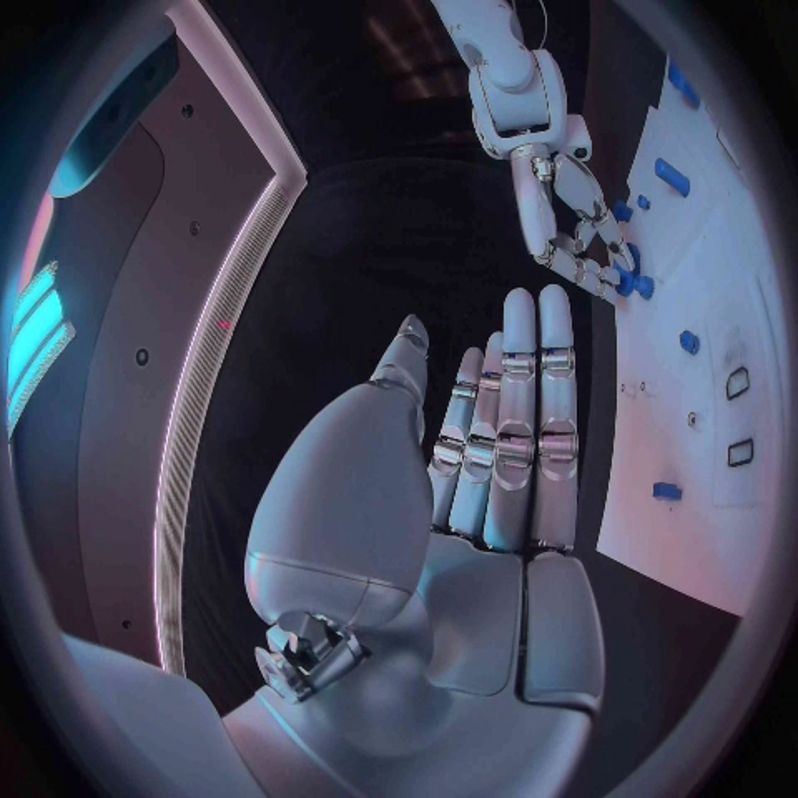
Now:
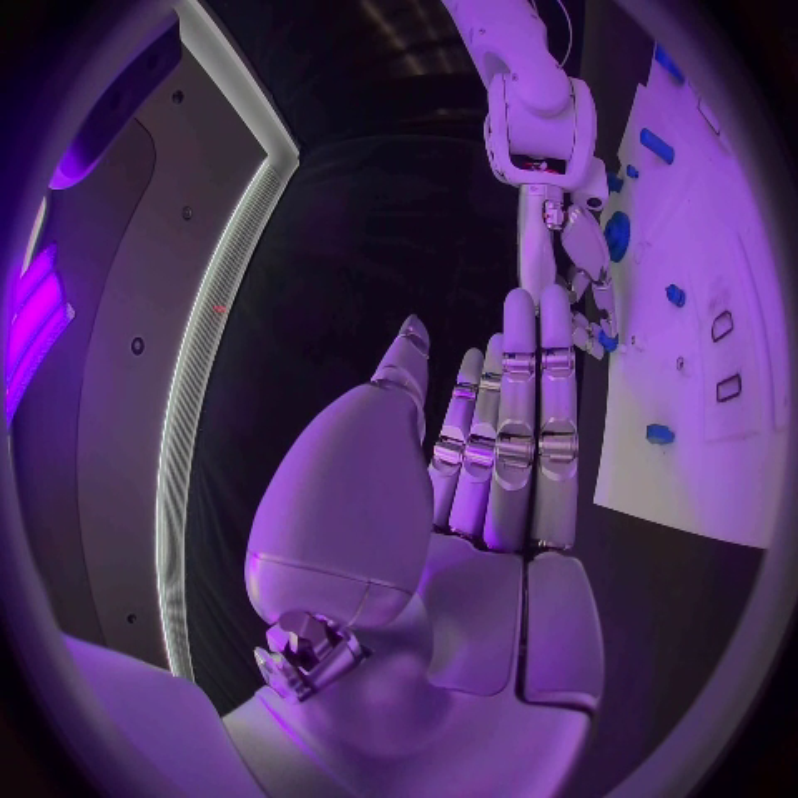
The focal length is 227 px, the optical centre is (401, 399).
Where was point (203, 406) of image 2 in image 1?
[206, 420]
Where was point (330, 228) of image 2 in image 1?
[335, 249]
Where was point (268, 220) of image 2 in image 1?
[275, 238]
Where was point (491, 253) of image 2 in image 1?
[496, 278]
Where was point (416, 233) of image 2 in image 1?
[421, 257]
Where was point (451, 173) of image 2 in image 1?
[456, 196]
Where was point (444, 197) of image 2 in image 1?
[449, 220]
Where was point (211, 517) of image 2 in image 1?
[211, 531]
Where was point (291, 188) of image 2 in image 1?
[299, 207]
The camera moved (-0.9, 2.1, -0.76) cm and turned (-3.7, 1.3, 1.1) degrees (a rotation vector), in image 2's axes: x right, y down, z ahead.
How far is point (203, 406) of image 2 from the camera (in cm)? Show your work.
Match in image 1: (206, 420)
Lens distortion: too large to triangulate
Estimated depth ~ 99.5 cm
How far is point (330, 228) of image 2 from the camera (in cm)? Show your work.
Match in image 1: (335, 249)
Lens distortion: too large to triangulate
Estimated depth ~ 87.0 cm
